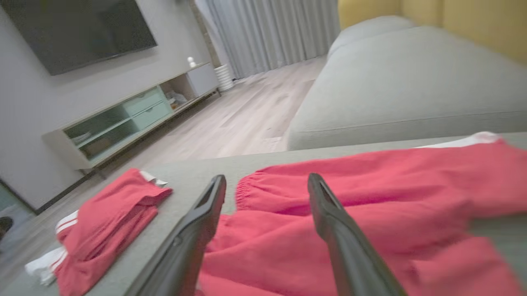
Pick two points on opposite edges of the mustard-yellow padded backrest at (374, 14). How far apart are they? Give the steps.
True span ≈ 56.1 cm
Edge pixels: (339, 14), (397, 14)
Span in the image = 397 - 339 = 58 px
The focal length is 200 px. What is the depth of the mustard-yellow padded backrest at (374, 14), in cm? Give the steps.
Distance from the camera = focal length * true span / span in the image = 200 * 56.1 / 58 = 193.4 cm
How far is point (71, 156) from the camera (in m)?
1.60
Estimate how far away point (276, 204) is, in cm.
19.6
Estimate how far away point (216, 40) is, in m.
3.39
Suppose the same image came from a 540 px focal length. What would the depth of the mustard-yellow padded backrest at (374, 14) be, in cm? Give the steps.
Distance from the camera = focal length * true span / span in the image = 540 * 56.1 / 58 = 522.3 cm
